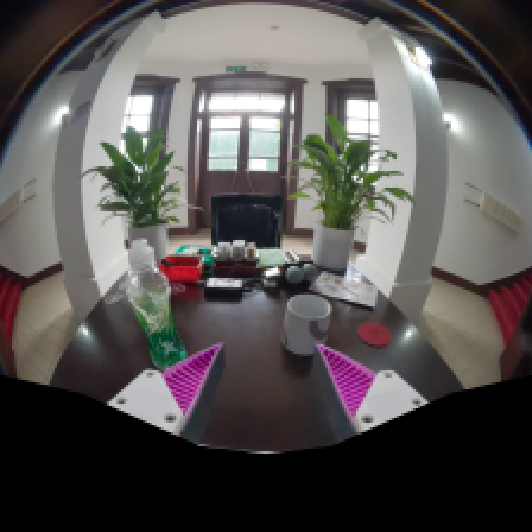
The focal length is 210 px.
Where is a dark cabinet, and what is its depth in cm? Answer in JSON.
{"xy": [243, 219], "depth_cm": 114.2}
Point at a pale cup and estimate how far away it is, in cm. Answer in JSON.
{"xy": [307, 321], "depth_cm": 34.7}
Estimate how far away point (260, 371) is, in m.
0.339
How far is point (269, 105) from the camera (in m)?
2.984
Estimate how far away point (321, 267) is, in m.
0.757
